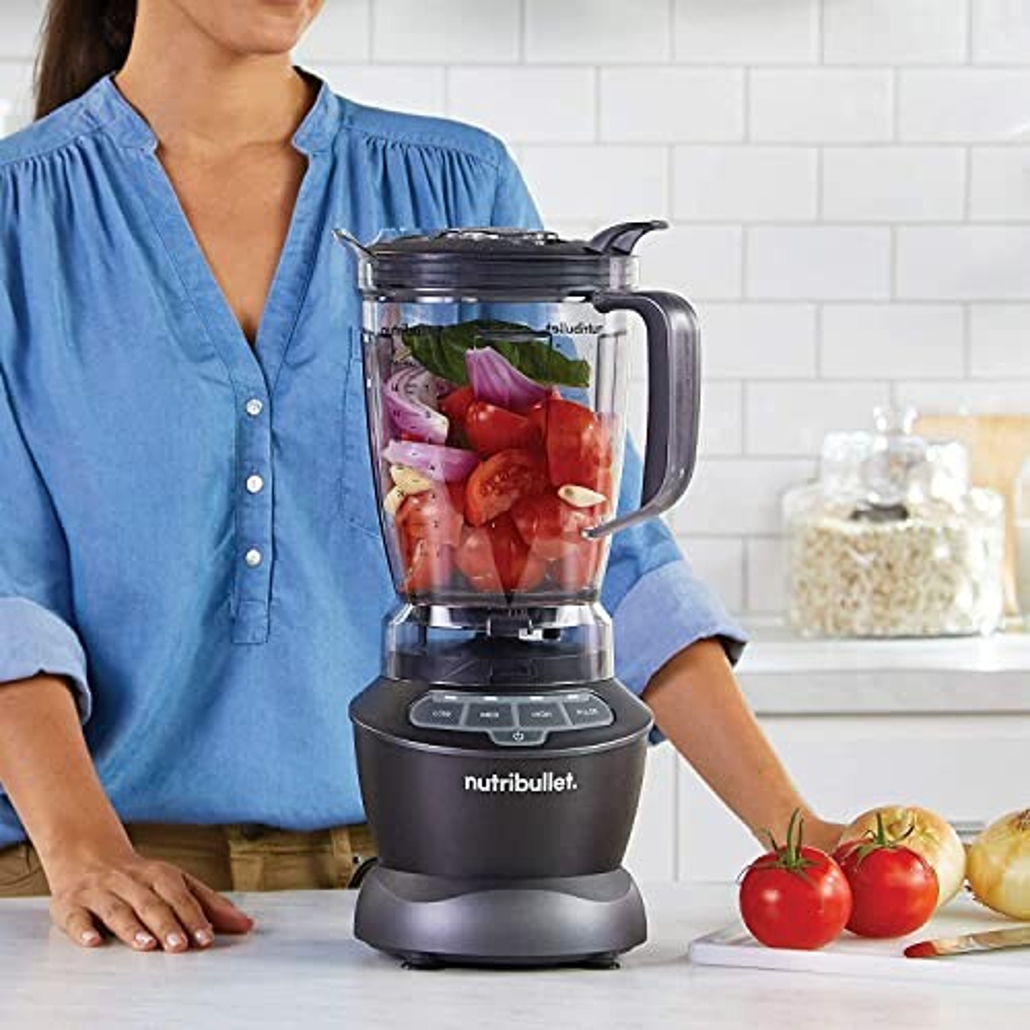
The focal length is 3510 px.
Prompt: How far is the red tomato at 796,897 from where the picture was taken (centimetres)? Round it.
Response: Maybe 199 cm.

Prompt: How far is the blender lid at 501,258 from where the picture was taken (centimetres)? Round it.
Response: Maybe 197 cm.

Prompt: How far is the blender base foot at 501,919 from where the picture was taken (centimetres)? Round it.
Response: Maybe 198 cm.

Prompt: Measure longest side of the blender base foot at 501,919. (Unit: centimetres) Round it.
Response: close to 16 cm

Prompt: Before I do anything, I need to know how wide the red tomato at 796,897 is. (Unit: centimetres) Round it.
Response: roughly 6 cm

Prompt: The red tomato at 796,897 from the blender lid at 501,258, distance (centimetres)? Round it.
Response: Straight line: 40 cm.

